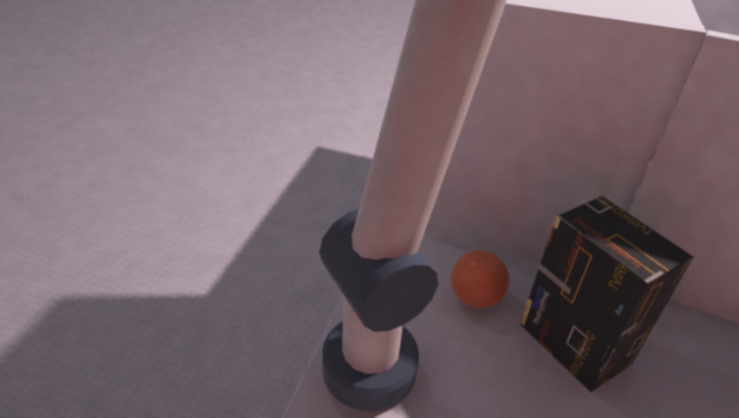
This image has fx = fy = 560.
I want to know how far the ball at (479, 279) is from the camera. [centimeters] Maybe 58.9 centimeters.
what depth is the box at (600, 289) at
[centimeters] I'd say 49.6 centimeters.
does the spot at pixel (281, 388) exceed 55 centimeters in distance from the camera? Yes
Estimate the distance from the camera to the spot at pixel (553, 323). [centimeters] 56.4 centimeters, roughly.
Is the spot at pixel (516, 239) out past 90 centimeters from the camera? No
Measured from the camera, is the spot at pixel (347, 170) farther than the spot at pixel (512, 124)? Yes
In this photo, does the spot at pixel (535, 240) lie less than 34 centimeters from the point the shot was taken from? No
